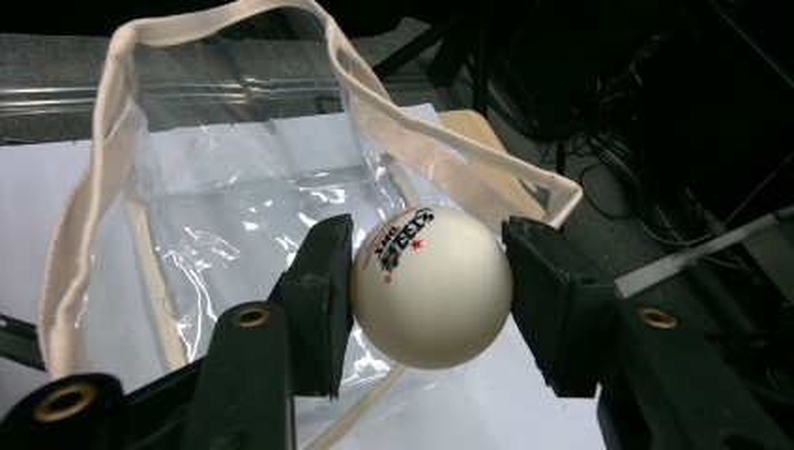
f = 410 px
the white table tennis ball width, estimated ... 4 centimetres
